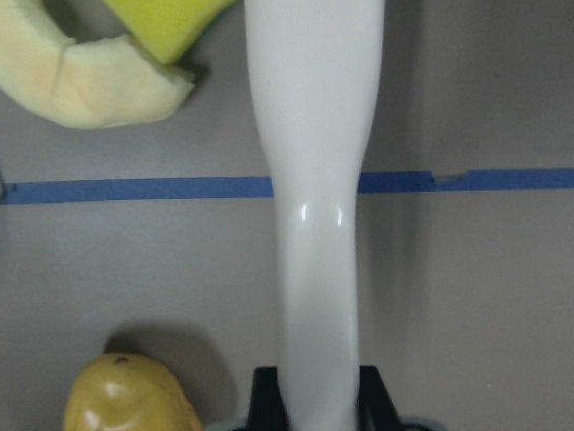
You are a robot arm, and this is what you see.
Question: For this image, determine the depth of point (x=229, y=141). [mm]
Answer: 219

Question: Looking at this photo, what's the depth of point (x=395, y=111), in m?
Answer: 0.218

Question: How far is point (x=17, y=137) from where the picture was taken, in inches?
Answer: 8.5

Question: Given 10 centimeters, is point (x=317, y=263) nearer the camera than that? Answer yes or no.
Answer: no

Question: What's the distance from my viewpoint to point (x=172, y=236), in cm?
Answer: 23.0

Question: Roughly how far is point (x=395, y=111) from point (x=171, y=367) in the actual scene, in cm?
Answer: 16.7

